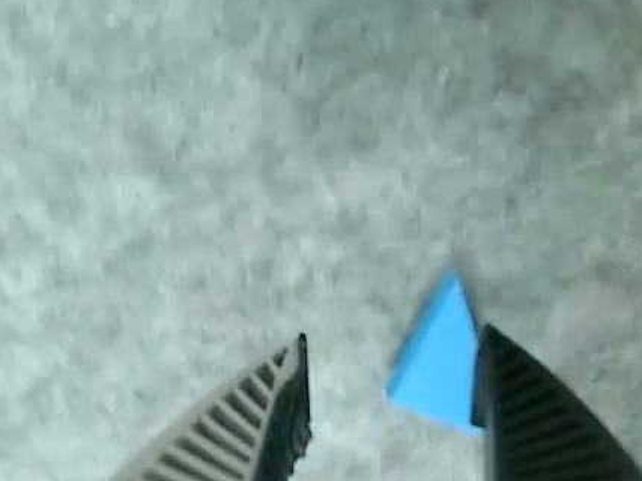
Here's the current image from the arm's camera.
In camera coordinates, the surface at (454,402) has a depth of 163 mm.
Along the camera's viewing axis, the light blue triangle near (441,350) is 158 mm out.
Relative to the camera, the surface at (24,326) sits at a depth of 166 mm.
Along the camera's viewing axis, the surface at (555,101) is 144 mm out.
